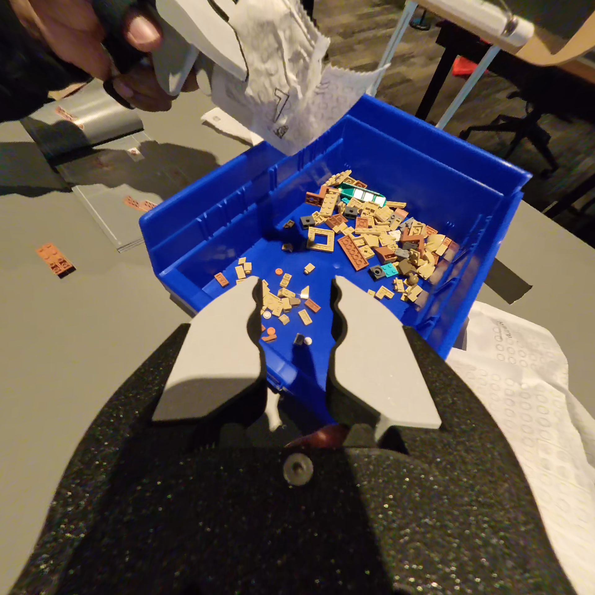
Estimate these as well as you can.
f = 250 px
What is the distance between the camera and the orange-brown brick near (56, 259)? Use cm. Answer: Around 25.7 cm
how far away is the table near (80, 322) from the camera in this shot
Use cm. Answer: Around 23.8 cm
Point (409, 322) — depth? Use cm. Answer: Around 23.2 cm
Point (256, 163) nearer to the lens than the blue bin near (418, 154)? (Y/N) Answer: Y
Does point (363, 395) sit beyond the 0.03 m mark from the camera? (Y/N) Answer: Y
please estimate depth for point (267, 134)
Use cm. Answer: Around 18.8 cm
